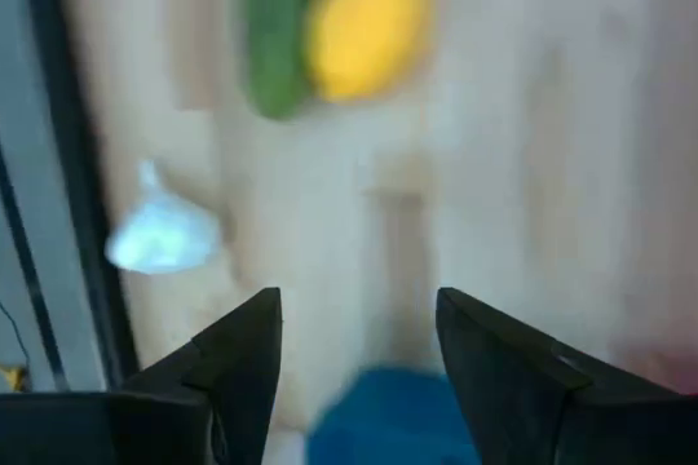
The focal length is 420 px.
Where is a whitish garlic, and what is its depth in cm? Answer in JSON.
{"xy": [162, 235], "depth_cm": 23.7}
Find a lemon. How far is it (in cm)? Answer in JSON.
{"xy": [363, 47], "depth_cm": 18.1}
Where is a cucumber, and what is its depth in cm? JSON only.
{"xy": [274, 58], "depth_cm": 19.6}
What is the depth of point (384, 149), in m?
0.229
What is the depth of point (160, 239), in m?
0.238
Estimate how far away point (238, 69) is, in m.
0.244
